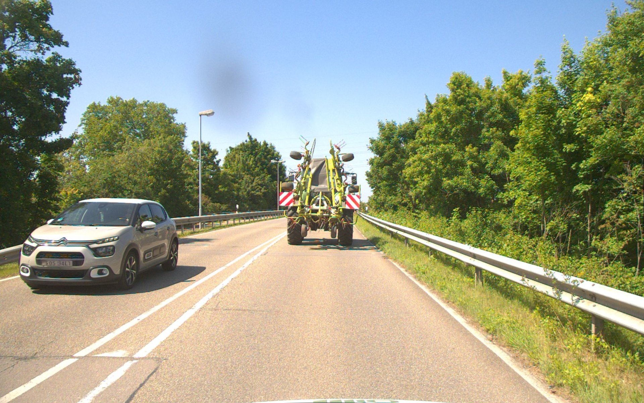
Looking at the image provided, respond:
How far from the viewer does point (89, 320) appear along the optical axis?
269 inches

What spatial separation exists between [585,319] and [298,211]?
1162 cm

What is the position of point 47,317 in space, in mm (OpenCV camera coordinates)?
(-3562, 1448, 6903)

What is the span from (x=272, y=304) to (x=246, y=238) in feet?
46.1

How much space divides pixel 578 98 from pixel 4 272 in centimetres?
1743

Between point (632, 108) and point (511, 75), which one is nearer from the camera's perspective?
point (632, 108)

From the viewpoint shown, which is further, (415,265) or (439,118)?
(439,118)

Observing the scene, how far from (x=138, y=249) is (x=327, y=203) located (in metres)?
8.34

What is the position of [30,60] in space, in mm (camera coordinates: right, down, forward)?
(-9994, -4422, 18220)

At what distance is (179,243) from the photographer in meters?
12.1

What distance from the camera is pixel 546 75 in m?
20.4

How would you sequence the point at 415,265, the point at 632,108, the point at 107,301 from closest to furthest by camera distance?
the point at 107,301 → the point at 415,265 → the point at 632,108

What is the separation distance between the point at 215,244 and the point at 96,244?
9265mm

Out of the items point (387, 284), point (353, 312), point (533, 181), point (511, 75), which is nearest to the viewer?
point (353, 312)

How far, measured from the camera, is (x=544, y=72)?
1968 cm

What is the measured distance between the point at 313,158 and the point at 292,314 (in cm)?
964

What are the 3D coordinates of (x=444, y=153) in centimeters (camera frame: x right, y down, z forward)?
(597, -215, 2760)

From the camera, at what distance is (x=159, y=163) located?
127 feet

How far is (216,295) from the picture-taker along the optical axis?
8695 millimetres

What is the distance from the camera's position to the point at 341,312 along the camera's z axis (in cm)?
734

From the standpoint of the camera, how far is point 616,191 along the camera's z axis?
18.7 metres

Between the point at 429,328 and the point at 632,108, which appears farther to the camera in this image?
the point at 632,108

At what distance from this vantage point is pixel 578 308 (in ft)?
18.3
